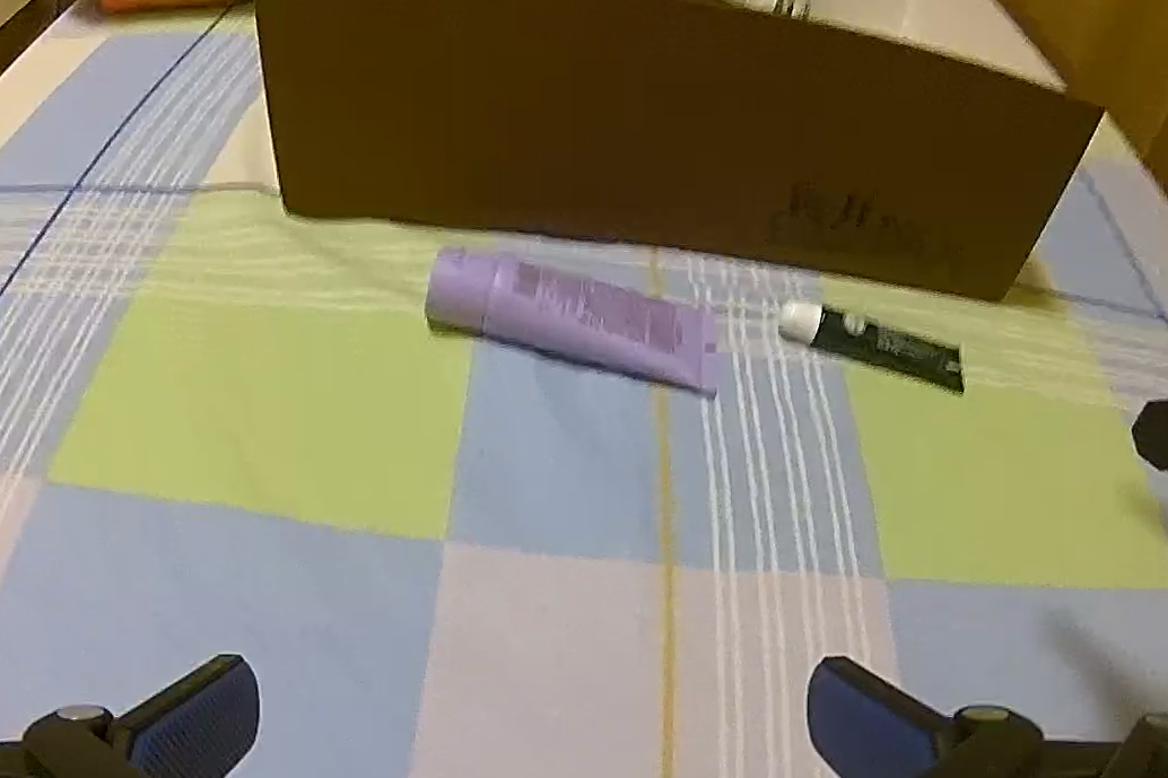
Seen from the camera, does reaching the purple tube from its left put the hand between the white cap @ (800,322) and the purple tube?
No.
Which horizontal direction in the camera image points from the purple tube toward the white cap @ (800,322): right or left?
Right.
